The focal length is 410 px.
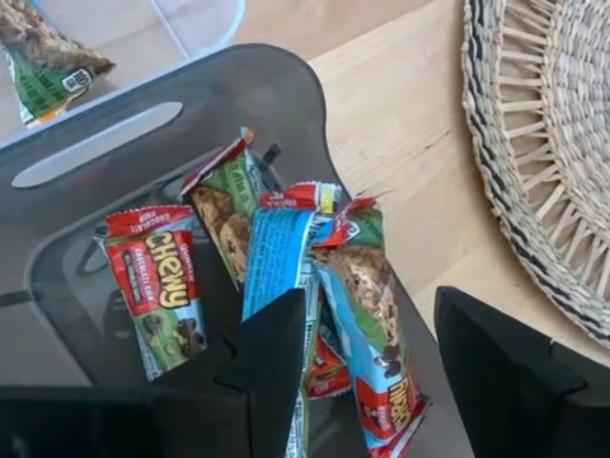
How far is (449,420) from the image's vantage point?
0.241m

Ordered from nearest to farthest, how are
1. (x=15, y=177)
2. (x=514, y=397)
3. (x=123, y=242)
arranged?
(x=514, y=397), (x=15, y=177), (x=123, y=242)

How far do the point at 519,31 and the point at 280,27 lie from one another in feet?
0.552

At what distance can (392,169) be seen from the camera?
24.5 centimetres

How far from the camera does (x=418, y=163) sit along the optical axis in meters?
0.252

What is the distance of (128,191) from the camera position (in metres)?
0.193

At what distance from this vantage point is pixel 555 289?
264 millimetres

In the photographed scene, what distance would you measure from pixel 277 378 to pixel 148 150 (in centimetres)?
14.1

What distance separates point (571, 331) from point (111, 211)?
0.957 ft

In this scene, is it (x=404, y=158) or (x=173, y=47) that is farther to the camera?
(x=404, y=158)

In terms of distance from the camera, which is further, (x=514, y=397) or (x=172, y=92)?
(x=172, y=92)

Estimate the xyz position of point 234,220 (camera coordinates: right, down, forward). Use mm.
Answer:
(-31, -4, 183)

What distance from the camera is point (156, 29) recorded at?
0.209 m

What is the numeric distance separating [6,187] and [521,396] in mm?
153

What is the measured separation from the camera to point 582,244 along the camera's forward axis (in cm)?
27.7

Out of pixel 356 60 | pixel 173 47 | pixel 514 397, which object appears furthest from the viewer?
pixel 356 60

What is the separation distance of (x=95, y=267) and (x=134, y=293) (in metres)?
0.037

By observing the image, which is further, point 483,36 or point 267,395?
point 483,36

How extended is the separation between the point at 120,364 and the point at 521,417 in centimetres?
17.3

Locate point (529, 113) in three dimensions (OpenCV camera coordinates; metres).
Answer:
(0.155, -0.079, 0.277)

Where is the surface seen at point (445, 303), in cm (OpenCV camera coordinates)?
(3.3, 1.7, 9.5)

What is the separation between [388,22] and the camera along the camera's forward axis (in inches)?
10.02

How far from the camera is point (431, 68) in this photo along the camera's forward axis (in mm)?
261
